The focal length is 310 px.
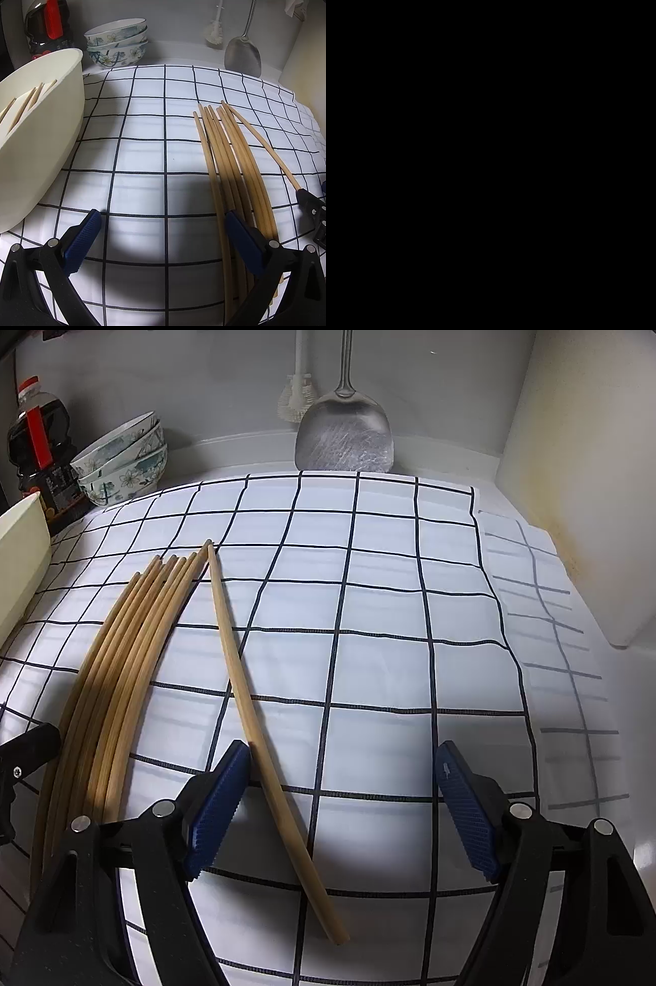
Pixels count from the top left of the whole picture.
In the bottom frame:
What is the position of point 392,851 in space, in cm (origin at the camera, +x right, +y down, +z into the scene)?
(2.3, 7.1, 9.7)

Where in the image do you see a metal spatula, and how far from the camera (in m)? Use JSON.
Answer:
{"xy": [345, 436], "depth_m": 0.226}

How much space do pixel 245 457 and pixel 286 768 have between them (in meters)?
0.37

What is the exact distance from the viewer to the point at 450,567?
0.623 feet

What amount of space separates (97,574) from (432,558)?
26.5cm

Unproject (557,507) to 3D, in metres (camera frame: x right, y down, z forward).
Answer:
(0.203, -0.141, 0.199)

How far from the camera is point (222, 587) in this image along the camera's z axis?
0.18 metres

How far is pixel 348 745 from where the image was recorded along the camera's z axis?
0.402 ft

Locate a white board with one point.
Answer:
(620,482)

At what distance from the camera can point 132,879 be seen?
3.34 inches

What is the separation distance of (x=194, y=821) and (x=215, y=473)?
38.1 centimetres

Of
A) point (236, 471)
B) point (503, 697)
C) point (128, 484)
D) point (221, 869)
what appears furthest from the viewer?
point (236, 471)

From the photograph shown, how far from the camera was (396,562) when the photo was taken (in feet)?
0.63

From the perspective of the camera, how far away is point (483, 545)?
19.9 cm

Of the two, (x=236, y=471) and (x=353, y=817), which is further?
(x=236, y=471)

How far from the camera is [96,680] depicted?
0.14 metres

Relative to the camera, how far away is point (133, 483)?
24.9cm

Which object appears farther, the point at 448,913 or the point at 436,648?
the point at 436,648

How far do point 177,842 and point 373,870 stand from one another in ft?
0.23
